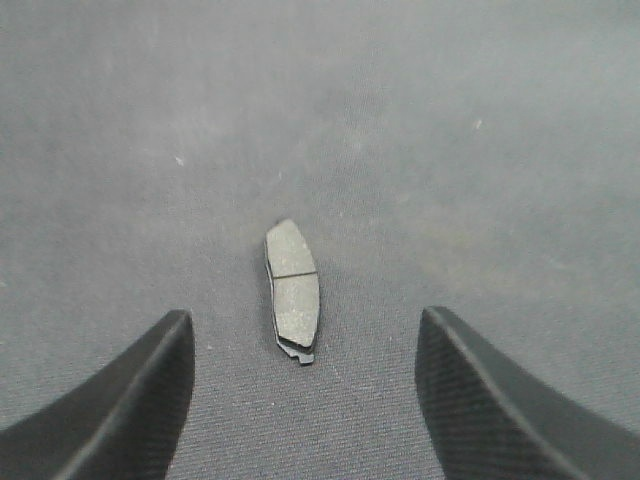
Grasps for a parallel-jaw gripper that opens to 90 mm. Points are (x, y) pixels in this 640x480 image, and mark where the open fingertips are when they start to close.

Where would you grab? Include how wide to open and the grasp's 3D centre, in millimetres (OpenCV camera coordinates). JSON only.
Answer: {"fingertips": [[255, 291], [330, 281]], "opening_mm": 57, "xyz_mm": [-12, 50, 365]}

